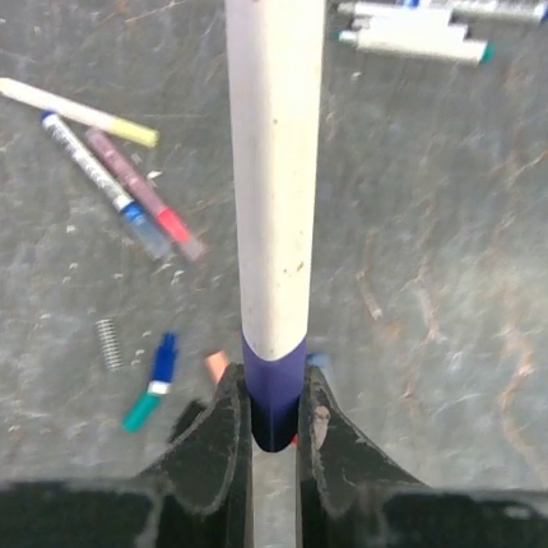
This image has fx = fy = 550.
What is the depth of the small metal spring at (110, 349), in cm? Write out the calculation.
True size ~ 3.7 cm
Opposite edges: (103, 318), (116, 370)
Size in pixels = sqrt((116 - 103)**2 + (370 - 318)**2) = 54 px
Depth = focal length * true size / size in pixels = 550 * 3.7 / 54 = 37.7 cm
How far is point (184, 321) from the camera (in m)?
0.380
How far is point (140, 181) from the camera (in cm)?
38.0
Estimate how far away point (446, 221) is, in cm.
37.8
